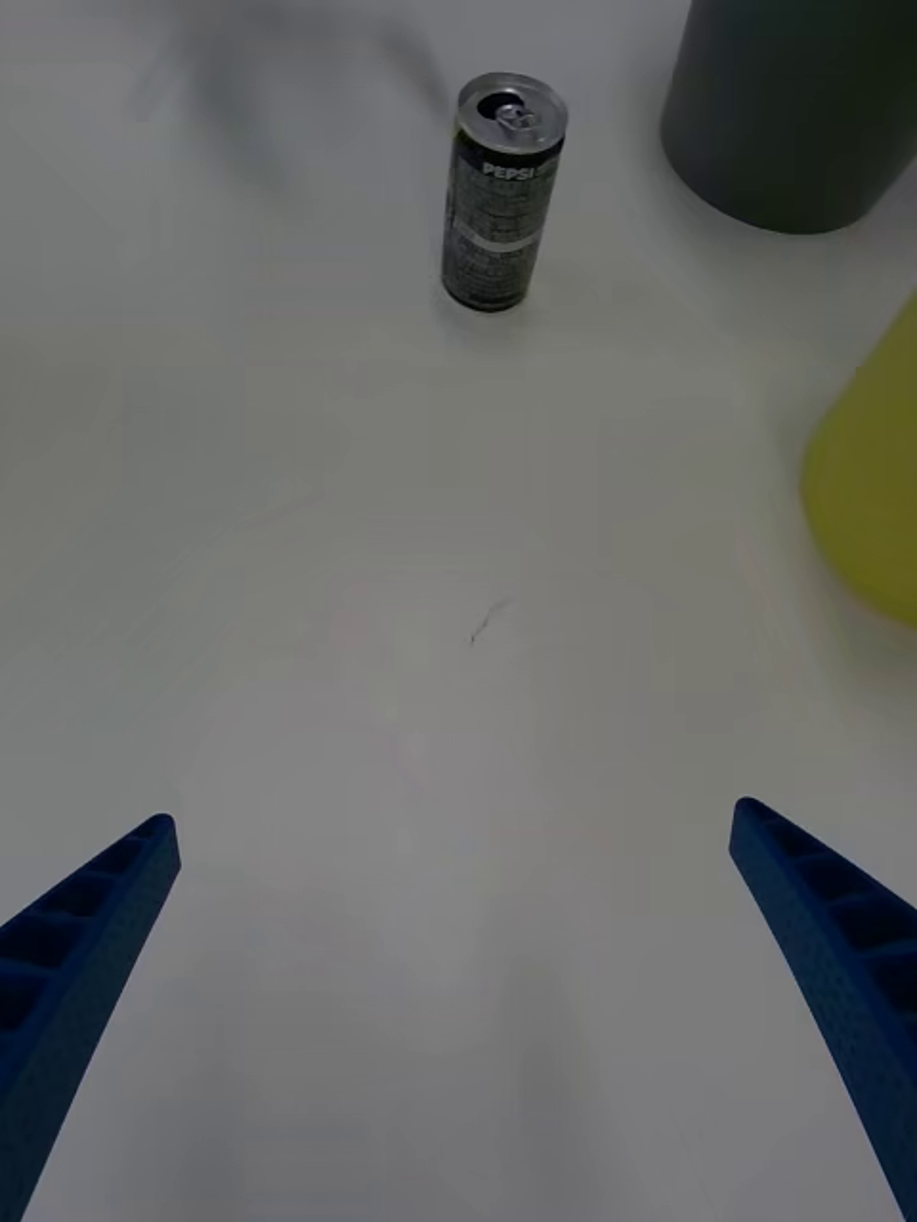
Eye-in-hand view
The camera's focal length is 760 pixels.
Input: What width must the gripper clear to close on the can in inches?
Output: 1.9 in
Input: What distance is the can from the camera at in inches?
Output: 13.7 in
